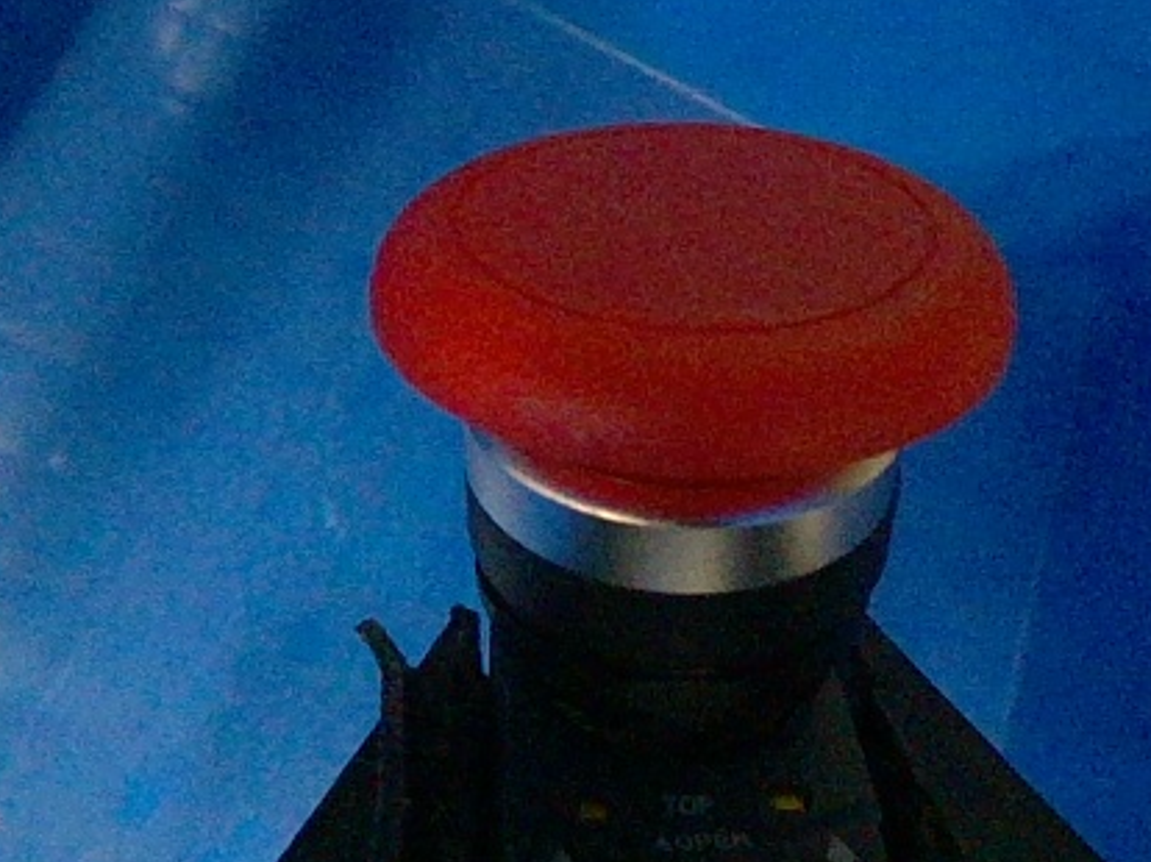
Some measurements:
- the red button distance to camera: 6.4 cm
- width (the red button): 4.0 cm
